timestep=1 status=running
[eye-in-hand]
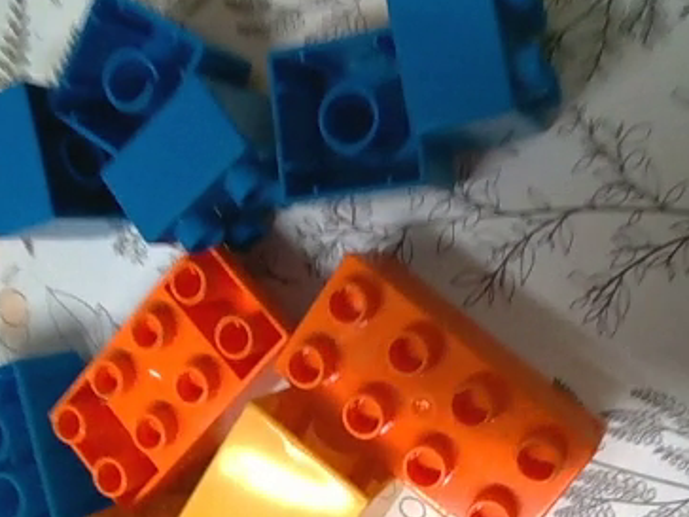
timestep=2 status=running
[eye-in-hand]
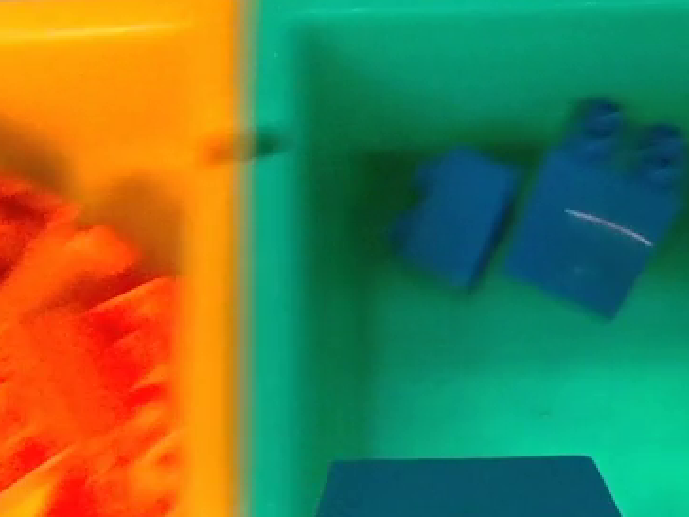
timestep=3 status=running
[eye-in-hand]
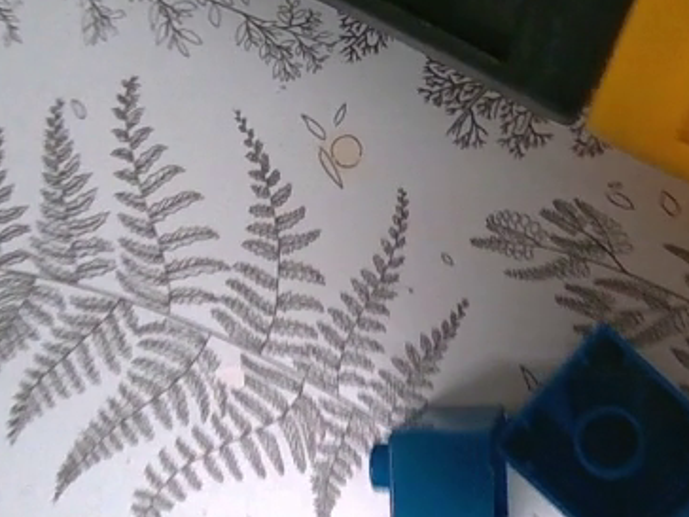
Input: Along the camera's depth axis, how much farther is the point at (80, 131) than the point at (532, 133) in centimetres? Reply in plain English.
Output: My estimate is 3.2 cm.
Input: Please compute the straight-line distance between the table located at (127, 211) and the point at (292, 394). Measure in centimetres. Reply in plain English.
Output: Looks like 5.9 cm.
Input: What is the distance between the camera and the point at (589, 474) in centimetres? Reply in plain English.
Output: The camera is 13.1 cm from the point at (589, 474).
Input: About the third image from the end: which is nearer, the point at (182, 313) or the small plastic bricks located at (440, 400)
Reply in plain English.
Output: The small plastic bricks located at (440, 400) are closer.
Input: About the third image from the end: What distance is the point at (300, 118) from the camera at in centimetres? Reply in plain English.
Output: About 15.5 cm.
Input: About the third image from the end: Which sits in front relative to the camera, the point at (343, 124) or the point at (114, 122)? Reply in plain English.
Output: Going with the point at (343, 124).
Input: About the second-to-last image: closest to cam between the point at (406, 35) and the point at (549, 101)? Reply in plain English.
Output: That would be the point at (406, 35).
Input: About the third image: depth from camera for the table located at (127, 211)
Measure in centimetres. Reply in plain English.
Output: Looks like 18.6 cm.
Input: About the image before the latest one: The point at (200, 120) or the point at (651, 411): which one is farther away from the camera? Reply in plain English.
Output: The point at (651, 411) sits farther back.
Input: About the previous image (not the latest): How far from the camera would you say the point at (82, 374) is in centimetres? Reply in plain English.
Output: Approximately 17.7 cm.
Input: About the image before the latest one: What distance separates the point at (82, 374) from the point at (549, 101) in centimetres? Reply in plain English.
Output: Straight line: 12.6 cm.
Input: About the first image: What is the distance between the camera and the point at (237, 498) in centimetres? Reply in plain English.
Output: It's 15.1 cm away.
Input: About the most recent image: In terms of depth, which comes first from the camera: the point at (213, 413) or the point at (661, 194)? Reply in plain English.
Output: Should be the point at (661, 194).
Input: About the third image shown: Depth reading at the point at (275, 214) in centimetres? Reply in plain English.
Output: That's 17.5 cm.
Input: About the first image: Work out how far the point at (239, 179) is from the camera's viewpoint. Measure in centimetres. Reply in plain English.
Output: 15.3 cm from the camera.
